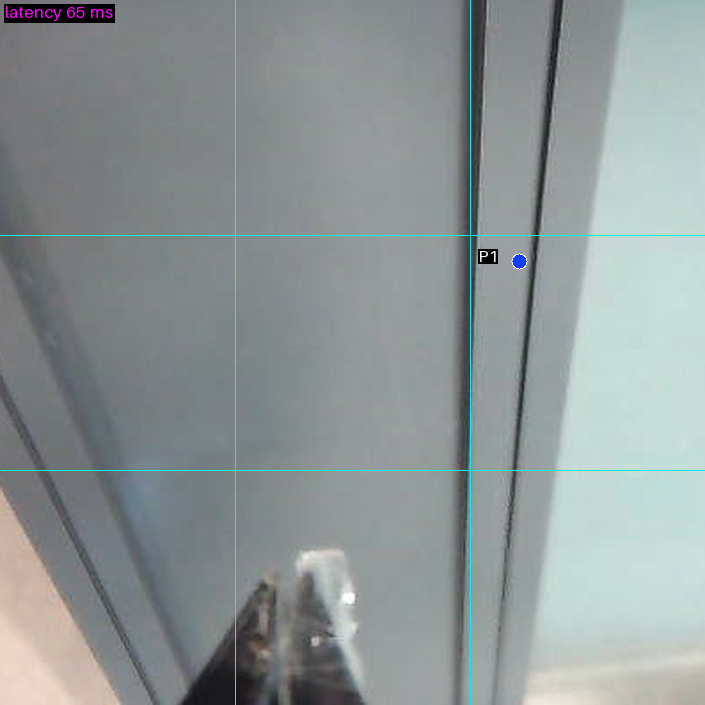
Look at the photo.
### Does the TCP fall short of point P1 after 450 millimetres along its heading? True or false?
False.

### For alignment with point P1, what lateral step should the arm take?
Right: 73 millimetres.

